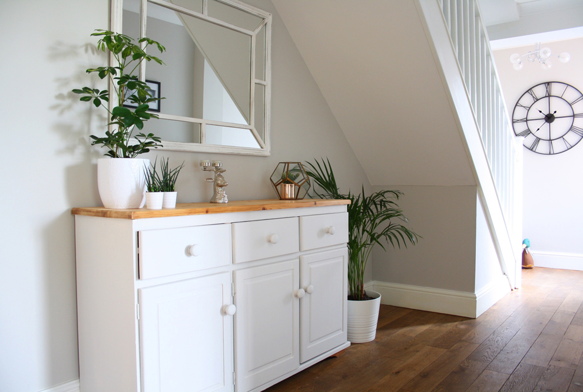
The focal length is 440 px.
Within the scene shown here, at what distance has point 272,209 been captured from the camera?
5.93ft

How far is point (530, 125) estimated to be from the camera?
4801mm

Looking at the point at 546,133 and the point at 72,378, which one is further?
the point at 546,133

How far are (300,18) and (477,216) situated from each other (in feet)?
5.55

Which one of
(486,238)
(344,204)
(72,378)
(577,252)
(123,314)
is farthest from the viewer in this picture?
(577,252)

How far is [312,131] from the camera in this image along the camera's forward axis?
8.95 ft

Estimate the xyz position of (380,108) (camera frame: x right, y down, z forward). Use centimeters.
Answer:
(54, -53, 266)

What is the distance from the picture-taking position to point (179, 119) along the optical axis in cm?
193

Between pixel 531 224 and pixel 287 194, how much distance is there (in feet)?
11.9

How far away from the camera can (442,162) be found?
2.82 m

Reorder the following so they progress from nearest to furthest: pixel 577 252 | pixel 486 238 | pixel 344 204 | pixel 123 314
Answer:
pixel 123 314 → pixel 344 204 → pixel 486 238 → pixel 577 252

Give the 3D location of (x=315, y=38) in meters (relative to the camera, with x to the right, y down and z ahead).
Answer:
(0.14, -0.90, 2.48)

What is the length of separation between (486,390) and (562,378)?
398mm

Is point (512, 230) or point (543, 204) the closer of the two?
point (512, 230)

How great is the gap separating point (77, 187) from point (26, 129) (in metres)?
0.26

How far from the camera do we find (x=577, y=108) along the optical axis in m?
4.52

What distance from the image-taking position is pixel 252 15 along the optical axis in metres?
2.30

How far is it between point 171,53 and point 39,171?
2.49 feet

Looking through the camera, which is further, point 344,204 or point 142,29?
point 344,204

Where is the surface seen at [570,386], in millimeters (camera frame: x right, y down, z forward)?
(1181, 808, 1845)

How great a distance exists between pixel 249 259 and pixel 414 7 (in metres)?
1.42

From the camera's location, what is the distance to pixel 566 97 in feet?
15.0

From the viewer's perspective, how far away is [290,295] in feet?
6.21
